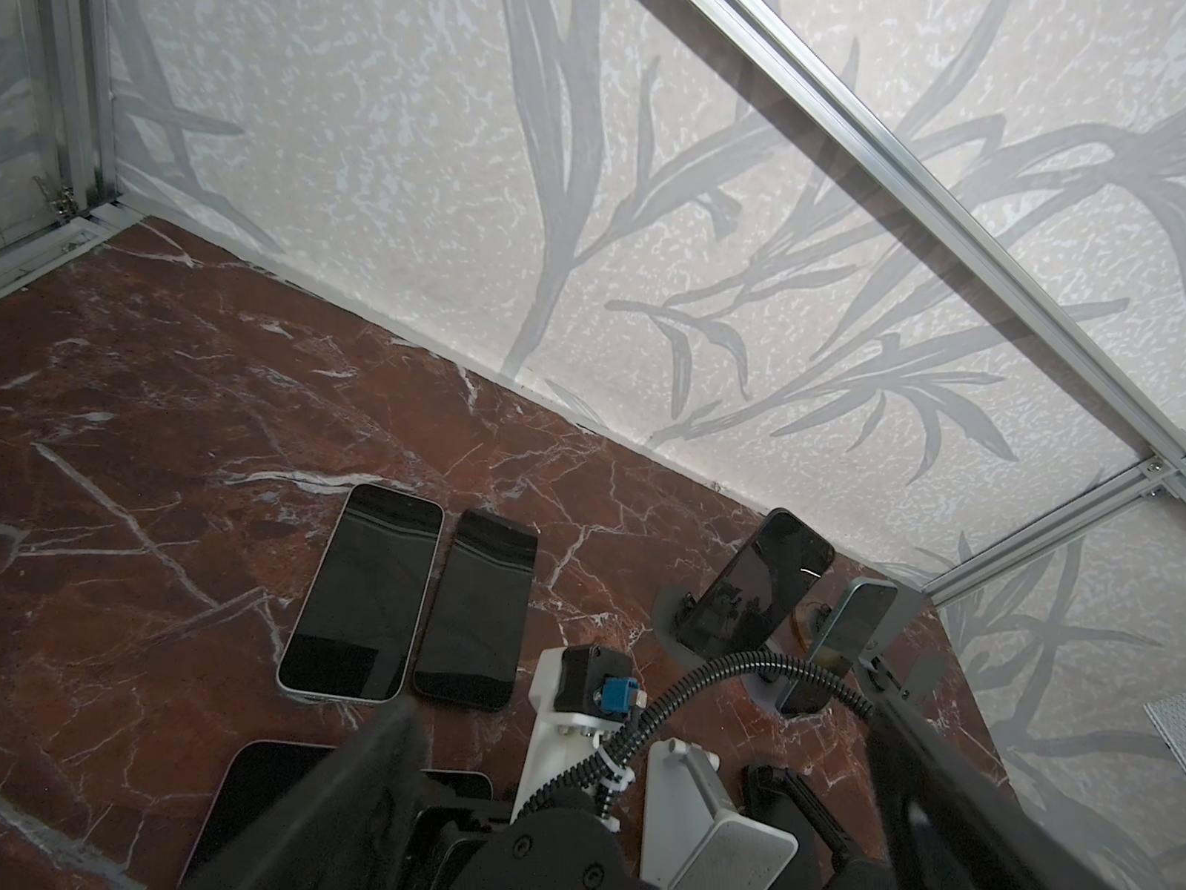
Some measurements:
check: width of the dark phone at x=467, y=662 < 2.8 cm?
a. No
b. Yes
a
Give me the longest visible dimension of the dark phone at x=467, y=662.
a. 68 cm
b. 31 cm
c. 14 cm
c
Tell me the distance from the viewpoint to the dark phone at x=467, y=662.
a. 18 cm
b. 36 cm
b
